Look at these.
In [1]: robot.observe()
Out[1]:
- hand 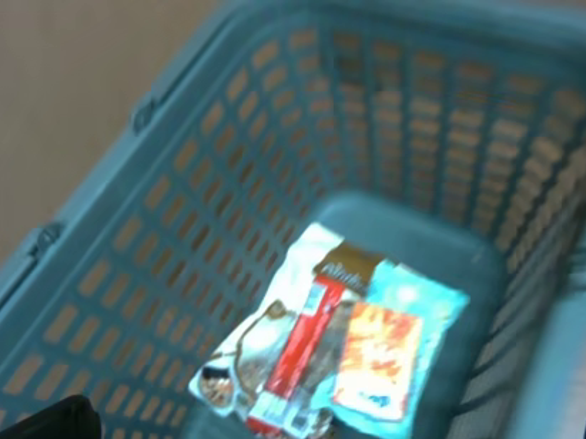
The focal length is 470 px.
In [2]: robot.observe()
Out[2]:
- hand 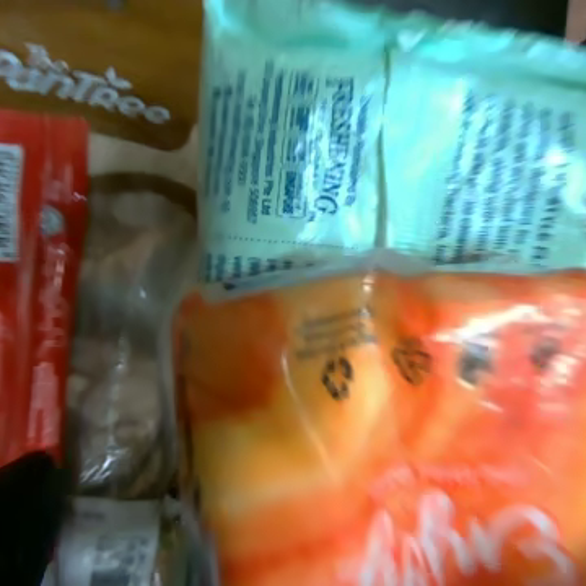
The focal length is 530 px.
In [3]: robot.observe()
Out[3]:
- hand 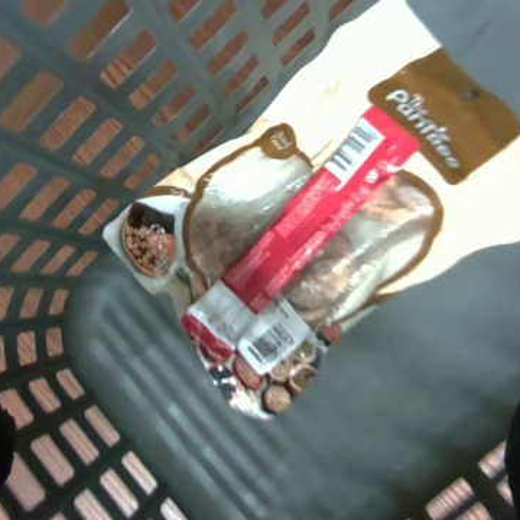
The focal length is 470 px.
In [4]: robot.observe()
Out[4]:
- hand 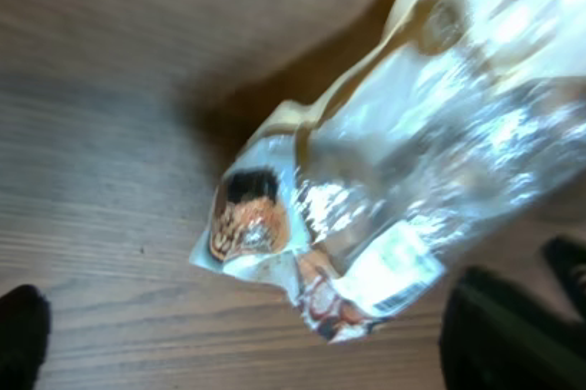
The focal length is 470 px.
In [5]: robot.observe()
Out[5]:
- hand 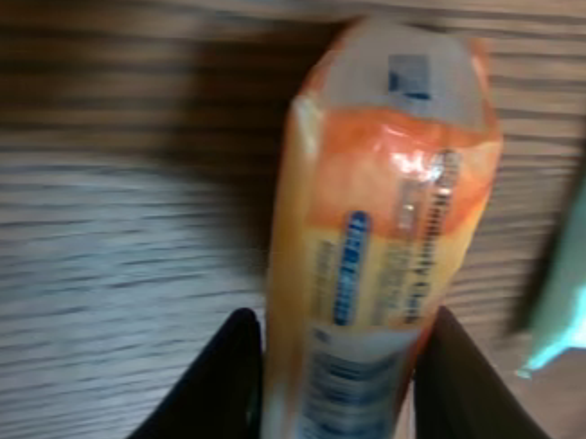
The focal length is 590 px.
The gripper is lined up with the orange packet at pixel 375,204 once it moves 1cm to the right and 4cm up.
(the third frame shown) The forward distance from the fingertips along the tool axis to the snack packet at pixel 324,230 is 16cm.
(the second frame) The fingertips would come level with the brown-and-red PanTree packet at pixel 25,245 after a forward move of 7cm.
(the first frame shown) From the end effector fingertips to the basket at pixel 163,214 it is 29cm.
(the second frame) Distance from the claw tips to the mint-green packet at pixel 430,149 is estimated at 6cm.
